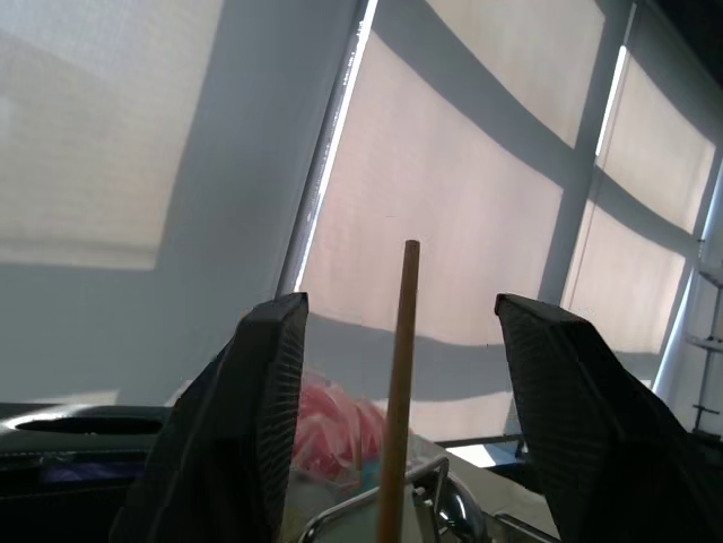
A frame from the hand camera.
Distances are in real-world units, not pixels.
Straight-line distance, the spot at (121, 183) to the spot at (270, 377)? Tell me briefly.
~84.2 cm
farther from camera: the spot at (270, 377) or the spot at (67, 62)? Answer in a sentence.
The spot at (67, 62), it's more distant.
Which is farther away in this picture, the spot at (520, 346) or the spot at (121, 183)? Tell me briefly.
the spot at (121, 183)
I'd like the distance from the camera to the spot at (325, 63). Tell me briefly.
About 94.5 cm from the camera.
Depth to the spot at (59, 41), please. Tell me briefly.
Depth: 69.1 cm.
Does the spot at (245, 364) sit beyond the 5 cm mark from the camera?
Yes.
